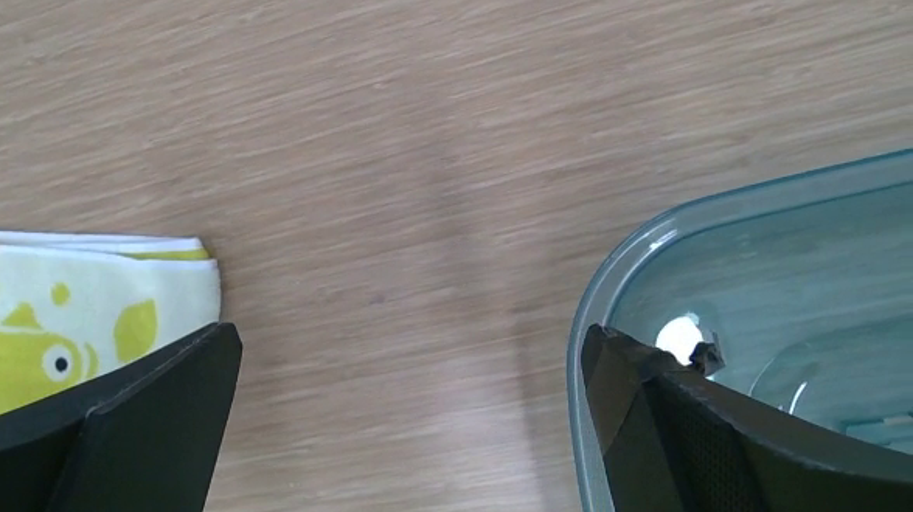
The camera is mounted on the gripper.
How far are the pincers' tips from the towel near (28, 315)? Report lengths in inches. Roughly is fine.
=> 14 in.
